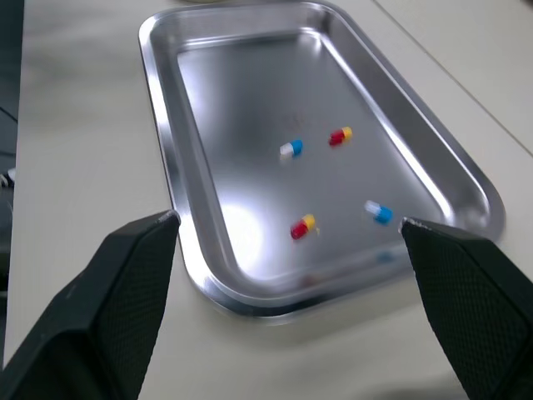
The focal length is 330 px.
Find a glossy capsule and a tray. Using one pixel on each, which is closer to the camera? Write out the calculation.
Glossy capsule: pixel (304, 225), depth ≈ 21.5 cm
Tray: pixel (246, 79), depth ≈ 29.7 cm
Depths: 21.5 < 29.7
Answer: glossy capsule
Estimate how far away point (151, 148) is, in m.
0.24
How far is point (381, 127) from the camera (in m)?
0.28
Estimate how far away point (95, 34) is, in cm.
31.4
